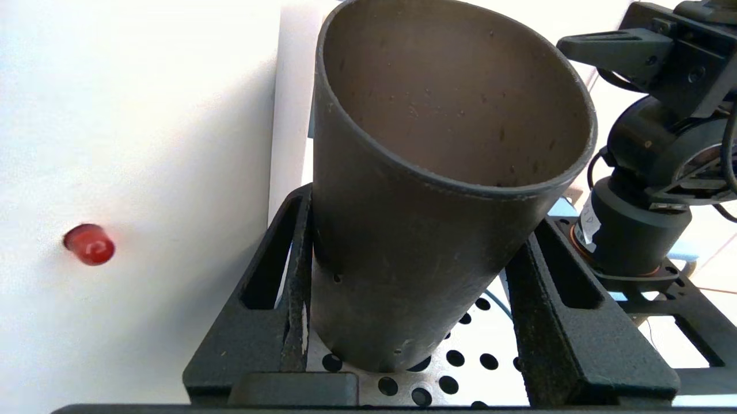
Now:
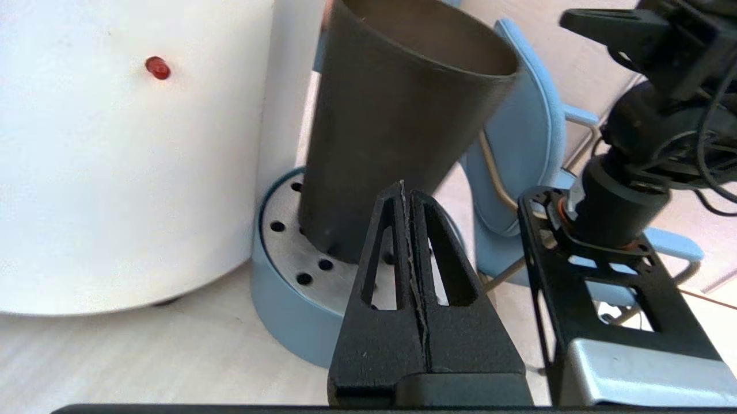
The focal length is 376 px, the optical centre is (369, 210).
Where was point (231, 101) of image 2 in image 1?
[210, 247]
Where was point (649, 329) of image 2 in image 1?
[707, 364]
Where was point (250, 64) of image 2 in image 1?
[231, 191]
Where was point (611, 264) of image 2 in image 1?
[643, 294]
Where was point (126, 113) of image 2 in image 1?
[45, 317]
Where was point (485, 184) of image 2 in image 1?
hidden
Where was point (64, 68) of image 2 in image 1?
out of view
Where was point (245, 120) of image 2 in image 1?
[233, 261]
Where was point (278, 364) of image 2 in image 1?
out of view
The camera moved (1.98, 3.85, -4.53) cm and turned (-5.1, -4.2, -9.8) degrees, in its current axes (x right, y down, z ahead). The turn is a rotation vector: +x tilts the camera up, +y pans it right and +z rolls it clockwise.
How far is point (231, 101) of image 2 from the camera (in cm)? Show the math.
Match in image 1: (210, 247)
Lens distortion: small
Corrected for the turn = (210, 247) rotated by (5.1, 4.2, 9.8) degrees = (241, 189)
Disparity in y = 189 - 101 = 88 px
Pixels from centre = 189 - 210 = -21 px
Depth = (focal length * move down - pixels from centre * move ahead) / disparity = (376 * 3.85 - (-21) * (-4.53)) / 88 = (1447.6 - 95.13) / 88 = 1352.47 / 88 = 15.4 cm
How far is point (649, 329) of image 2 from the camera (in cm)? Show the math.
Match in image 1: (707, 364)
Lens distortion: small
Corrected for the turn = (707, 364) rotated by (5.1, 4.2, 9.8) degrees = (715, 394)
Disparity in x = 715 - 649 = 66 px
Pixels from centre = 715 - 369 = 346 px
Depth = (focal length * move right - pixels from centre * move ahead) / disparity = (376 * 1.98 - 346 * (-4.53)) / 66 = (744.48 - (-1567.38)) / 66 = 2311.86 / 66 = 35.0 cm
